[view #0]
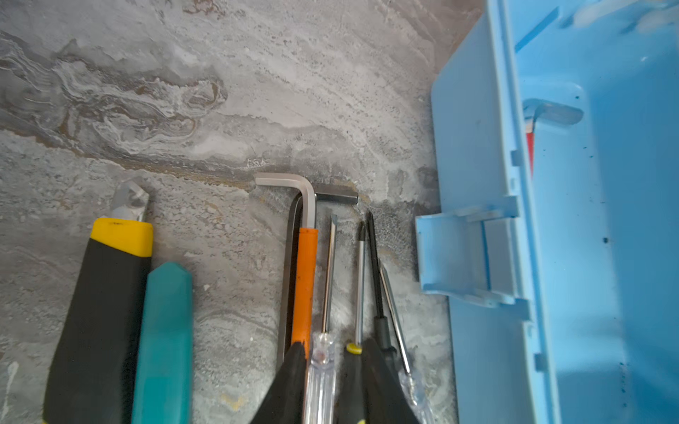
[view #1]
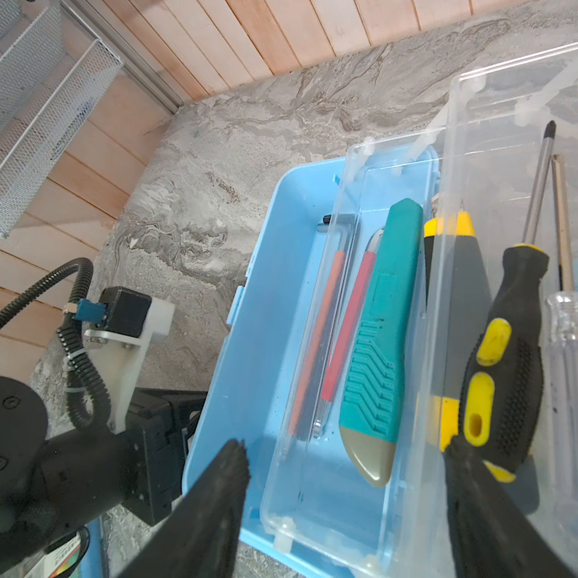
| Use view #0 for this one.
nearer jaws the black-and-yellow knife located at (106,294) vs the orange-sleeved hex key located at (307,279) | the orange-sleeved hex key |
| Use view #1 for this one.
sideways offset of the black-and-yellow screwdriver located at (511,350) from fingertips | right by 6.4 cm |
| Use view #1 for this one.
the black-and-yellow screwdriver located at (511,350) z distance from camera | 12.7 cm |
